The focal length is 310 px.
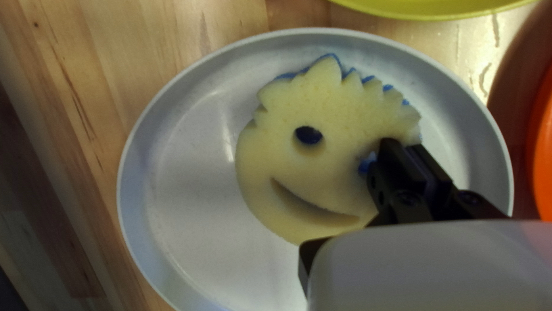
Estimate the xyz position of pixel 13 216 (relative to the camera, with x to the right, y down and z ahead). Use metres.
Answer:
(-0.207, 0.043, 0.243)

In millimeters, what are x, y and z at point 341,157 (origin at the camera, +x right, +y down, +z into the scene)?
(34, -2, 158)

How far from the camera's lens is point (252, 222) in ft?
0.75

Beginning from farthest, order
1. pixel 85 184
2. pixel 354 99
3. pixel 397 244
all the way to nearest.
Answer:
pixel 85 184 → pixel 354 99 → pixel 397 244

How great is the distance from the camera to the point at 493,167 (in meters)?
0.18

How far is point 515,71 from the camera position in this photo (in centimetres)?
17.6

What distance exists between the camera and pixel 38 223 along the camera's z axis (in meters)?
0.24

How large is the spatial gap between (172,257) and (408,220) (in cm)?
19.6

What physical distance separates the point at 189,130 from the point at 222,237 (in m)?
0.09

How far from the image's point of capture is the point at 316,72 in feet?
0.47

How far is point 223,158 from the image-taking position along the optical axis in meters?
0.21

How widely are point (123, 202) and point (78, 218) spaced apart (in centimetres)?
6.9

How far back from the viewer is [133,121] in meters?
0.20

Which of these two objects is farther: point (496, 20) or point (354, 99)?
point (496, 20)

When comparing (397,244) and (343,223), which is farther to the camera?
(343,223)

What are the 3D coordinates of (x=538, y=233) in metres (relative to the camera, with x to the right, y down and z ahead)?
(0.065, 0.018, 0.076)

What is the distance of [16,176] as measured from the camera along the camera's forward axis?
22.7 centimetres

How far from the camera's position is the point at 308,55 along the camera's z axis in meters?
0.17

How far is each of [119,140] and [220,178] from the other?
0.07 meters

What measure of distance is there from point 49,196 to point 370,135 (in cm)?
23.6

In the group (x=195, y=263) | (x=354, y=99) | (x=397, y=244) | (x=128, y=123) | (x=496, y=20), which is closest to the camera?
(x=397, y=244)

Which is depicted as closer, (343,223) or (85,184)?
(343,223)
